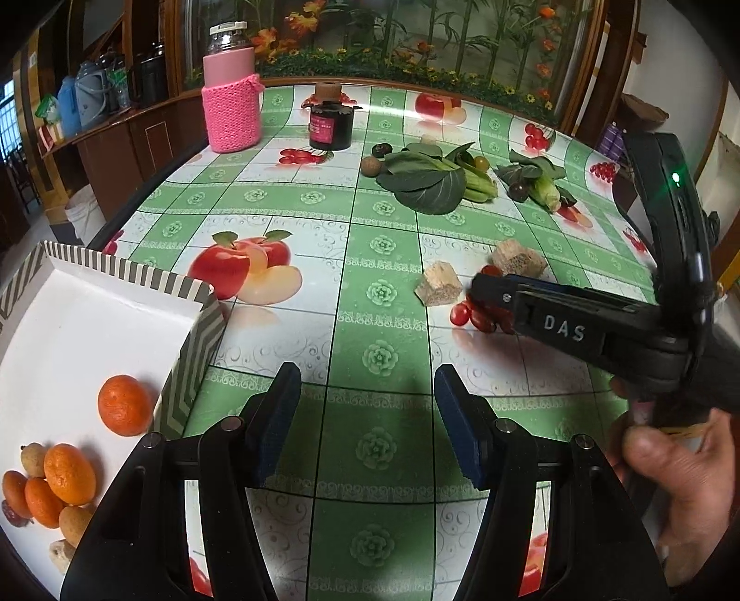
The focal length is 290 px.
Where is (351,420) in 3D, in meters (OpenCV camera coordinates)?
(-0.008, 0.061, 0.138)

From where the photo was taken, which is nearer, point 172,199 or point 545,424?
point 545,424

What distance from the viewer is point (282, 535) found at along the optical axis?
0.095 metres

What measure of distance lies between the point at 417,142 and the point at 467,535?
46.4 centimetres

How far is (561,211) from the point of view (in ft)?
1.075

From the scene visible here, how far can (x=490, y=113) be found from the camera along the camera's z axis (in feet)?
1.266

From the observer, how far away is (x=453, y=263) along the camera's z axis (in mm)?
218

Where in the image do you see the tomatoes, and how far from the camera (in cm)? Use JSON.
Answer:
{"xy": [460, 314], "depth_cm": 18.8}

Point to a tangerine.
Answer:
(124, 405)

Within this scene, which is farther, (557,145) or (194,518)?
(557,145)

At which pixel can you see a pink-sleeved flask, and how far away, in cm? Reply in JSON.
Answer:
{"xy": [231, 93], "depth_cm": 24.8}

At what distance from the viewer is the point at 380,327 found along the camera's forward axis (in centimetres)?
17.5

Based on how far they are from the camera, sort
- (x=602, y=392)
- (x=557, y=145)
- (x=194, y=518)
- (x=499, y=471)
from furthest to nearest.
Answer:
(x=557, y=145), (x=602, y=392), (x=194, y=518), (x=499, y=471)

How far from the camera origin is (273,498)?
4.18 inches

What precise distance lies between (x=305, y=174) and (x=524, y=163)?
0.305 metres

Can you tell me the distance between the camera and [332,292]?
0.187 m

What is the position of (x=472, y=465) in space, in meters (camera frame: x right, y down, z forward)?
(0.030, 0.046, 0.067)

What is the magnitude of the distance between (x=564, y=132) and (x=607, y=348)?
1.498 meters

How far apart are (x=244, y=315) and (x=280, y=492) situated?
108 millimetres

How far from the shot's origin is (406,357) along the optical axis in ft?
0.537
